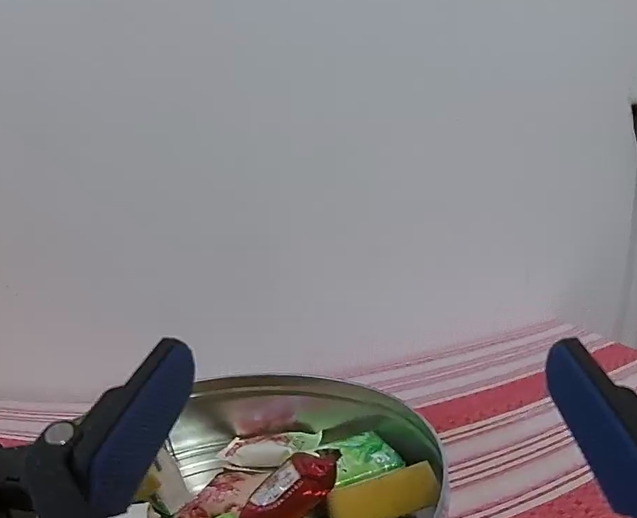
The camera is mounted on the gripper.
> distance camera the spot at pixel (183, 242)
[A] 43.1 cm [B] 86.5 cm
A
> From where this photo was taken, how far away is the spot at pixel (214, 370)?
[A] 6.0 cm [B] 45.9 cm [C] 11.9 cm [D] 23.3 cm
B
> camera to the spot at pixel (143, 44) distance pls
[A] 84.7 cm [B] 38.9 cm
B
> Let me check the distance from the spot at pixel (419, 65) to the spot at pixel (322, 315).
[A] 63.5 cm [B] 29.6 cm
B
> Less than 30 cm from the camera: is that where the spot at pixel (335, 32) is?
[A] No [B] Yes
A
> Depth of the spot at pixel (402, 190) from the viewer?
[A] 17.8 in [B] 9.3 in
A
